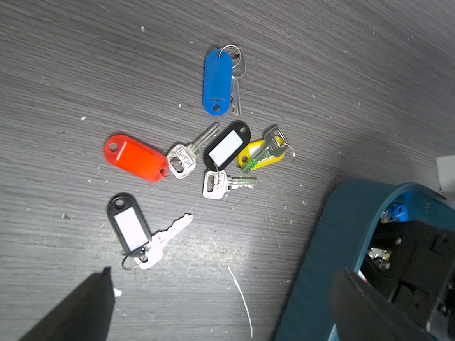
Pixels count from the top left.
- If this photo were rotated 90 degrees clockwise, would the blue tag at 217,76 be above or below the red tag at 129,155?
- Below.
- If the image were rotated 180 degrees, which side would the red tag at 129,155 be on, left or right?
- Right.
